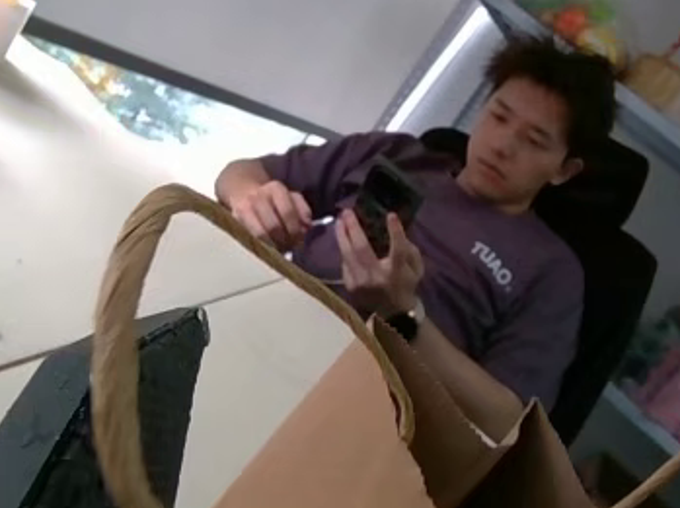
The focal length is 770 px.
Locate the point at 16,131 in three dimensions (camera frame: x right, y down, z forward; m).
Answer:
(-0.246, -0.093, 0.608)

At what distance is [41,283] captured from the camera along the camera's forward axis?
1.450 ft

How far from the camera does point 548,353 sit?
1.105 metres

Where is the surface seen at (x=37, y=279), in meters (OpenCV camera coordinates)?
(-0.169, 0.015, 0.443)

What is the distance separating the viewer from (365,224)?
33.03 inches

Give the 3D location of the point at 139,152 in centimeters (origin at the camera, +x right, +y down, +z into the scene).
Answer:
(-18.9, -9.5, 74.7)

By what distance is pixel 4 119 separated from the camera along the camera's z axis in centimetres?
61.3

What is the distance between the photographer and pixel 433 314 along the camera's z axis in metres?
1.113

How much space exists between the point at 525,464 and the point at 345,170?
1.045m

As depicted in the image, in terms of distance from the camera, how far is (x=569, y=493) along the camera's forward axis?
0.220 m

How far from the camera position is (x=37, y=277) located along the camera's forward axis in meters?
0.443

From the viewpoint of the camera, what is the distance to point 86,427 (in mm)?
69

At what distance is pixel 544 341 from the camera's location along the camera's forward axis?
1.108 meters

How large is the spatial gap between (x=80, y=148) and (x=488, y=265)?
2.140 feet
